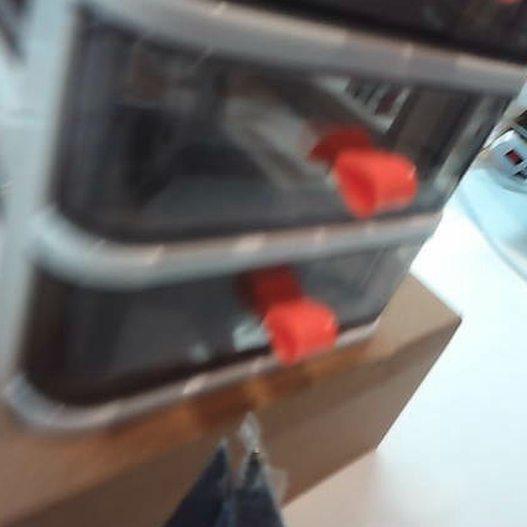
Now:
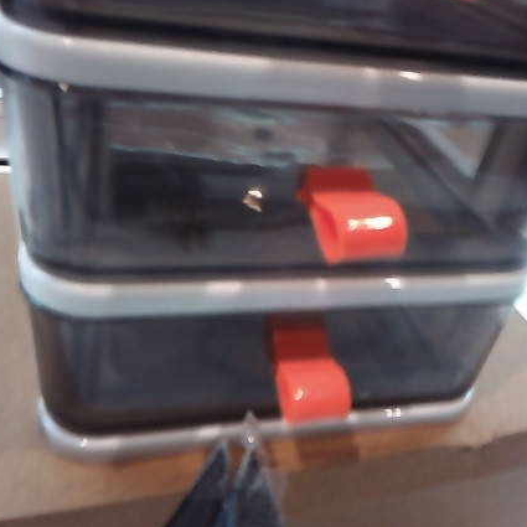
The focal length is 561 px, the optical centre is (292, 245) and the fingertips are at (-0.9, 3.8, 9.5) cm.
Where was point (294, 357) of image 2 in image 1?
[279, 302]
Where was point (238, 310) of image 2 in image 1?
[255, 266]
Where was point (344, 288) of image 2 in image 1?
[333, 237]
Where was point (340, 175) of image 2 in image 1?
[352, 135]
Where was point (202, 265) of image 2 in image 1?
[230, 225]
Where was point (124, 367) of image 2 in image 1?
[138, 333]
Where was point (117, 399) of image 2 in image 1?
[126, 366]
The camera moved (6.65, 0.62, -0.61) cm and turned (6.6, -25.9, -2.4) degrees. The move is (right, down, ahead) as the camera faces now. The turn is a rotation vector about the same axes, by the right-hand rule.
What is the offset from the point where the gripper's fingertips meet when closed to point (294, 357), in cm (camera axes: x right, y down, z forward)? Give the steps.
In image 1: (279, 302)
Lens distortion: small
Without the rotation = (279, 302) rotated by (-6.6, 25.9, 2.4) degrees = (547, 384)
Shift in x = 547 − 294 = 253 px
Pixels from centre = 547 − 292 = 255 px
Depth = (focal length × move right − pixels from centre × move ahead) ÷ shift = (561 × 6.65 − 255 × (-0.61)) ÷ 253 = (3730.65 − (-155.55)) ÷ 253 = 3886.2 ÷ 253 = 15.4 cm
Right of the camera = (x − centre x) × depth ÷ focal length = (294 − 292) × 15.4 ÷ 561 = 0.1 cm
Down from the camera = (y − centre y) × depth ÷ focal length = (357 − 245) × 15.4 ÷ 561 = 3.1 cm
Offset = (right, down, depth) − fingertips = (0.1, 3.1, 15.4) − (-0.9, 3.8, 9.5) = (1.0, -0.7, 5.9) cm
Would the fingertips close on that exact spot? no
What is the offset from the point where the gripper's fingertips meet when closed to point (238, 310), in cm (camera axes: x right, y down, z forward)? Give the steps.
In image 1: (255, 266)
Lens distortion: small
Without the rotation = (255, 266) rotated by (-6.6, 25.9, 2.4) degrees = (519, 341)
Shift in x = 519 − 238 = 281 px
Pixels from centre = 519 − 292 = 227 px
Depth = (focal length × move right − pixels from centre × move ahead) ÷ shift = (561 × 6.65 − 227 × (-0.61)) ÷ 281 = (3730.65 − (-138.47)) ÷ 281 = 3869.12 ÷ 281 = 13.8 cm
Right of the camera = (x − centre x) × depth ÷ focal length = (238 − 292) × 13.8 ÷ 561 = -1.3 cm
Down from the camera = (y − centre y) × depth ÷ focal length = (310 − 245) × 13.8 ÷ 561 = 1.6 cm
Offset = (right, down, depth) − fingertips = (-1.3, 1.6, 13.8) − (-0.9, 3.8, 9.5) = (-0.4, -2.2, 4.3) cm
Would the fingertips close on that exact spot? no
